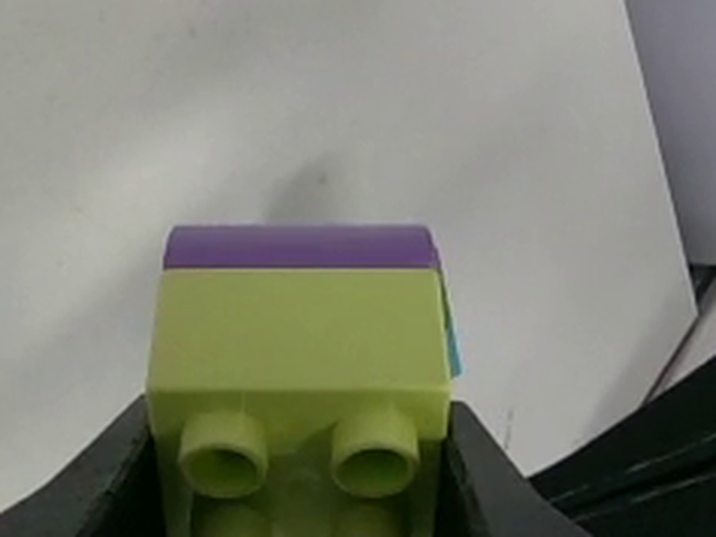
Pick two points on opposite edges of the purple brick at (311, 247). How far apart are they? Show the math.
True size ≈ 3.1 cm
Edges: (167, 247), (433, 247)
Apparent size = 433 − 167 = 266 px
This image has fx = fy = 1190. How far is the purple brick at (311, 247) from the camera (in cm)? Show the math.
Distance from the camera = focal length × true size / apparent size = 1190 × 3.1 / 266 = 13.9 cm
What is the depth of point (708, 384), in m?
0.181
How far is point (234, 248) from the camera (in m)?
0.135
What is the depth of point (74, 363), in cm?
36.9
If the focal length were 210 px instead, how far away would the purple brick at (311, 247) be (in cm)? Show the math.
Distance from the camera = focal length × true size / apparent size = 210 × 3.1 / 266 = 2.4 cm
